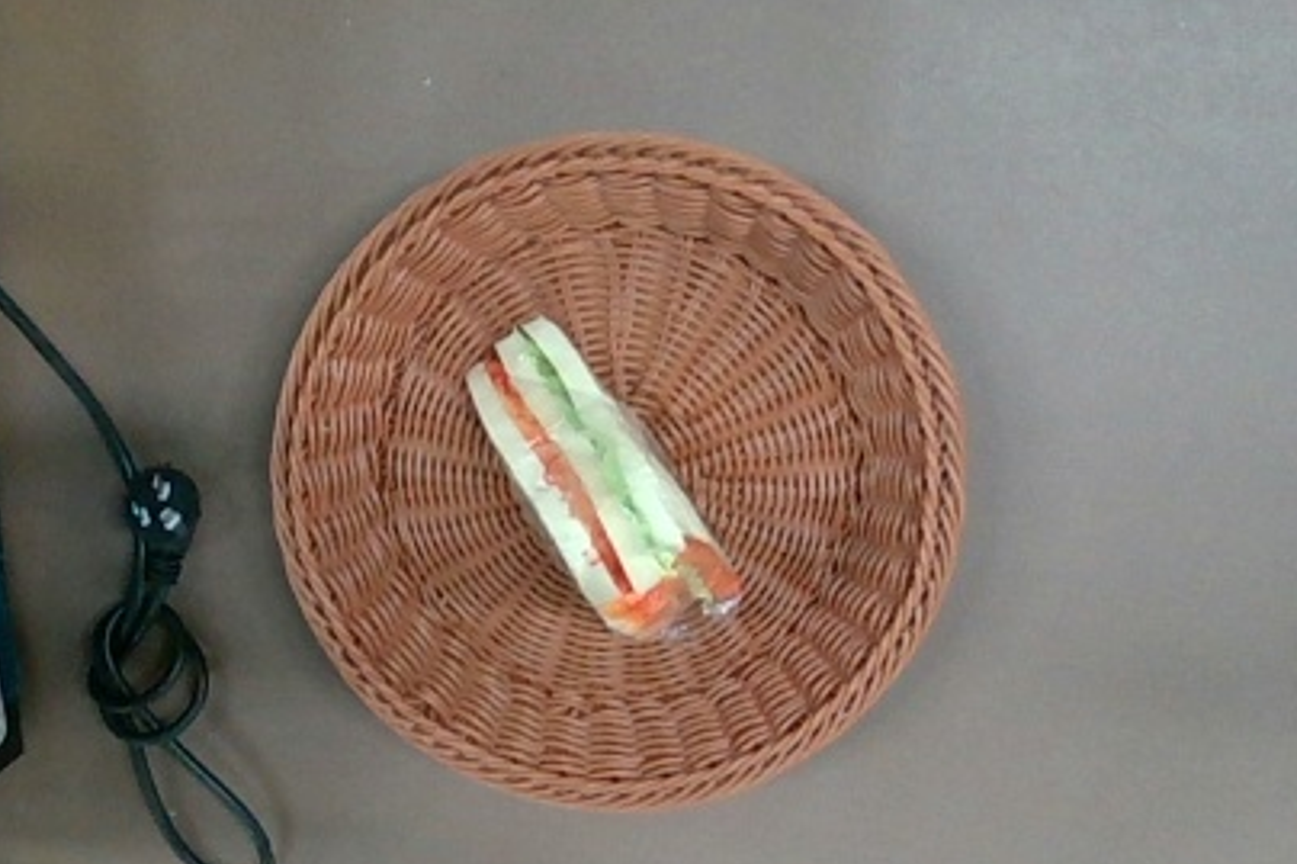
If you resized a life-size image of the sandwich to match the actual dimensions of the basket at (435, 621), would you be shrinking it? No
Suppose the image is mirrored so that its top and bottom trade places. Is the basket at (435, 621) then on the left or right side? Left
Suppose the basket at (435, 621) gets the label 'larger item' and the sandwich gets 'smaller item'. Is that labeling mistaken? No
